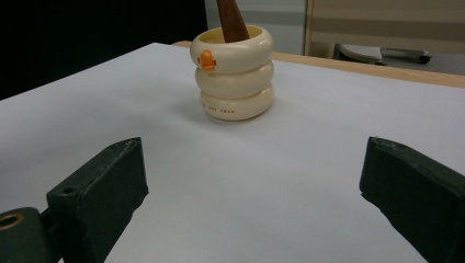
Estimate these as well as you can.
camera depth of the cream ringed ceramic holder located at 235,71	27.0 centimeters
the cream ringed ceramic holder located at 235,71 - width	9.7 centimeters
